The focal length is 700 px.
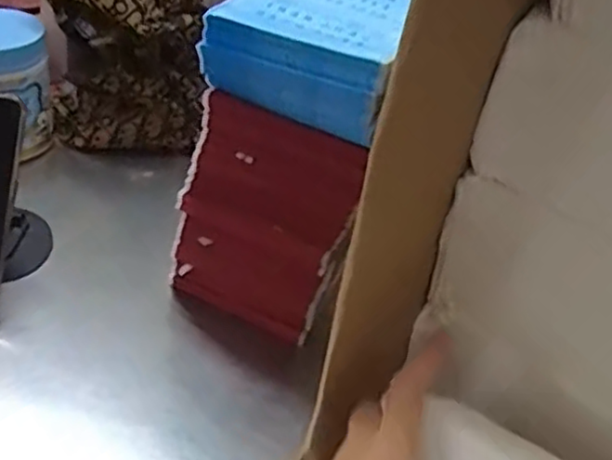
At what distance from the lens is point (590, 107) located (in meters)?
0.38

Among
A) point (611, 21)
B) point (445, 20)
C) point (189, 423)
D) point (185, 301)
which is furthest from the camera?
point (185, 301)

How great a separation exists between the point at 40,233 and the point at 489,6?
448 mm

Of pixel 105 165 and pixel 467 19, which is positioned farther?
pixel 105 165

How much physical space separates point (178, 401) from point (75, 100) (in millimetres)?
381

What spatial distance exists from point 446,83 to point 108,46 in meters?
0.44

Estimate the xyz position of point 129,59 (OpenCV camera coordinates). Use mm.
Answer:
(-176, -170, 681)

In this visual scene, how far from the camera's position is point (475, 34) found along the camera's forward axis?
1.071 ft

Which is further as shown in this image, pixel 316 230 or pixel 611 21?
pixel 316 230

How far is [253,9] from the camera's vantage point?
46.3cm

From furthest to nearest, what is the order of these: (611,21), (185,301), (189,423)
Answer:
(185,301)
(189,423)
(611,21)

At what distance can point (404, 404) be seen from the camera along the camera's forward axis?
0.38 metres

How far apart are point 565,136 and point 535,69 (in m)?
0.04

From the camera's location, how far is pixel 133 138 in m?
0.72

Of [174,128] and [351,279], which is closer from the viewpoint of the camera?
[351,279]

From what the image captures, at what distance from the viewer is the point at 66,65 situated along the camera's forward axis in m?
0.77

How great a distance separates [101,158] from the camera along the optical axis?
725 millimetres

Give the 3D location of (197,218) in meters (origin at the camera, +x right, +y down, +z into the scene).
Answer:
(-0.086, -0.009, 0.546)

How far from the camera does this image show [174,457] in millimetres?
477

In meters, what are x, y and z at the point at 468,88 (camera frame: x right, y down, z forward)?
(0.080, -0.070, 0.358)

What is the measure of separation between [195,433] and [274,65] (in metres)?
0.26

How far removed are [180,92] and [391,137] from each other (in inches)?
17.06

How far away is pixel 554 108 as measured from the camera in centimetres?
38.3
